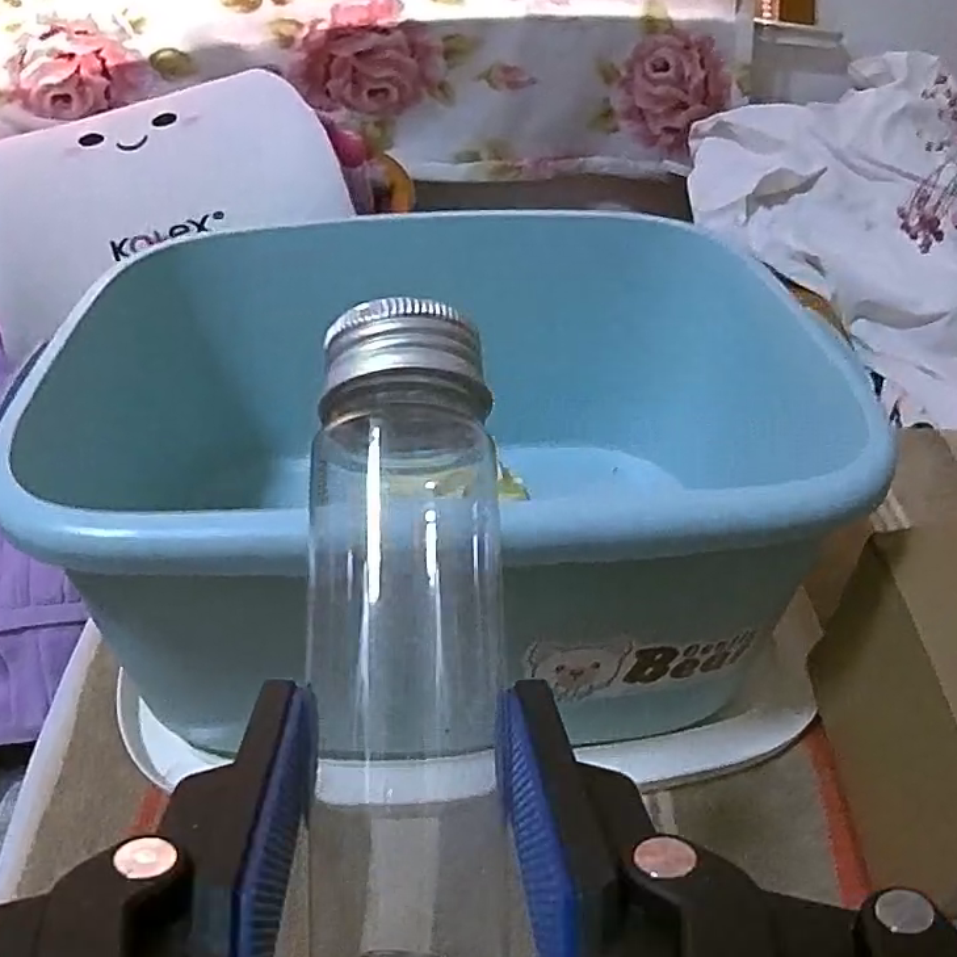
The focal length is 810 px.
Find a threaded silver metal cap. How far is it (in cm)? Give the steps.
Location: (393, 335)
Edge pixels: (324, 346), (480, 350)
Apparent size = √((480 − 324)² + (350 − 346)²) = 156 px
True size ≈ 2.6 cm
Distance from the camera = focal length × true size ÷ apparent size = 810 × 2.6 ÷ 156 = 13.5 cm
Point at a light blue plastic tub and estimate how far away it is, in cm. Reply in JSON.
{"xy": [684, 429], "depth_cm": 43.8}
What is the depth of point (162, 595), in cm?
25.3
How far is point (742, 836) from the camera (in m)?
0.293
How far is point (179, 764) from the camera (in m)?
0.341
